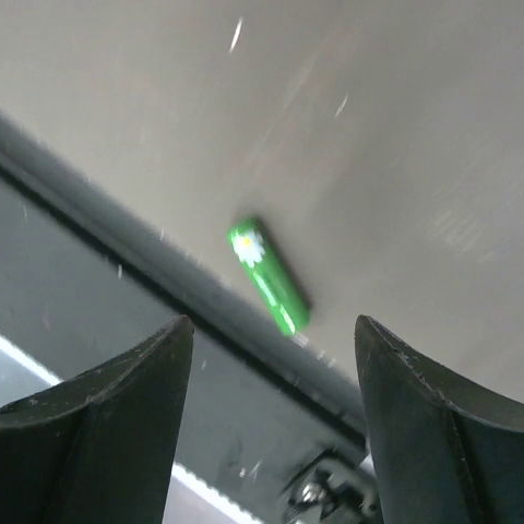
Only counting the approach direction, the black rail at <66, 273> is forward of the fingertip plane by 0.100 meters.
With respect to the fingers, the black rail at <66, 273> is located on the left.
